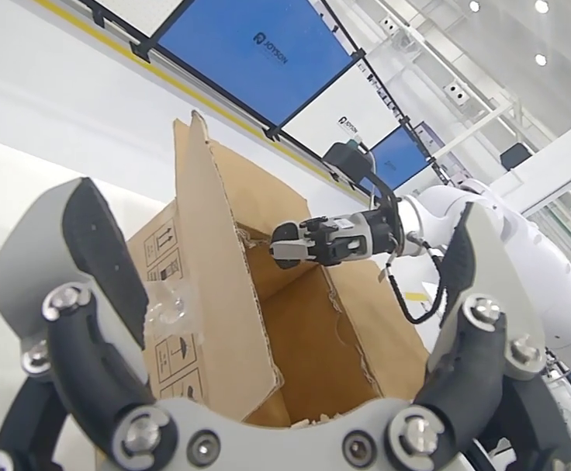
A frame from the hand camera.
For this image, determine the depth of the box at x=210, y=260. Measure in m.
0.279m or so.
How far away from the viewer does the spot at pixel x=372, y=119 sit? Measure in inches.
About 152.1in.
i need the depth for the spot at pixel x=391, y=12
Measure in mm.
It's 7398mm away.
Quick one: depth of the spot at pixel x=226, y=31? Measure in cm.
Close to 239.2cm.
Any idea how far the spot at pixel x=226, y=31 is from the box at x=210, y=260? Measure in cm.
257.4cm
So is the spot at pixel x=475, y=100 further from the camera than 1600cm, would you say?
no
